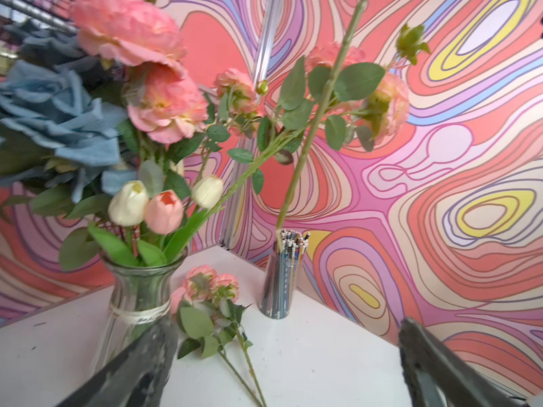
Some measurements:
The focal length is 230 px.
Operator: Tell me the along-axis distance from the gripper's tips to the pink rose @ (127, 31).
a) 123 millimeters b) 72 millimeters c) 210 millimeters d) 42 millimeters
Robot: a)
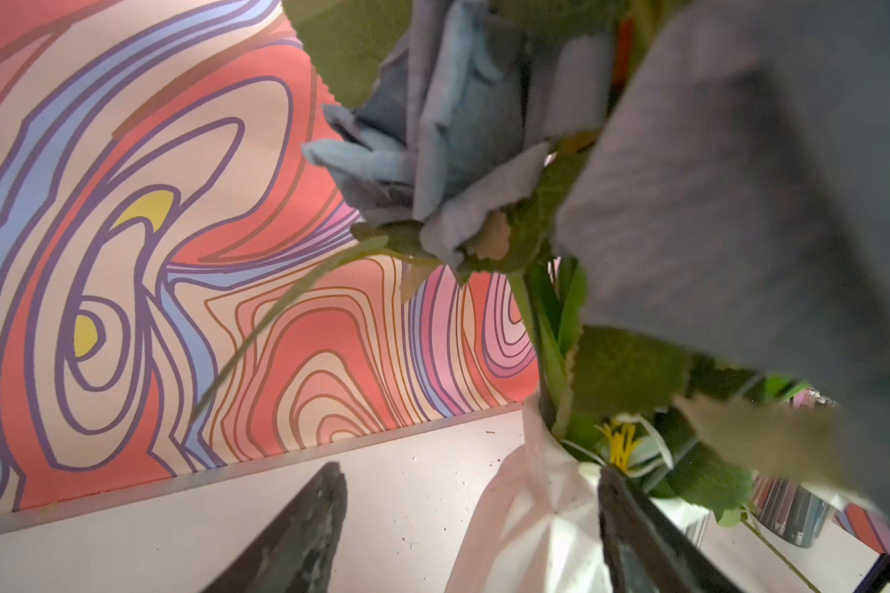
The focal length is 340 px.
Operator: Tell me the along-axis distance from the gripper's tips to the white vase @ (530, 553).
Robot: 7 millimeters.
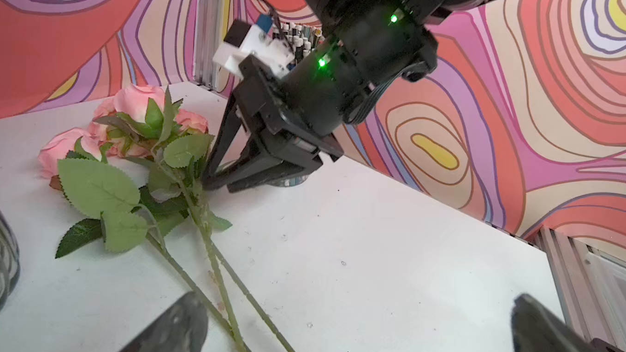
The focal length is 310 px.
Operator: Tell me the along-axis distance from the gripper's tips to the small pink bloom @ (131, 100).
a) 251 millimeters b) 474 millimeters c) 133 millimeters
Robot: a)
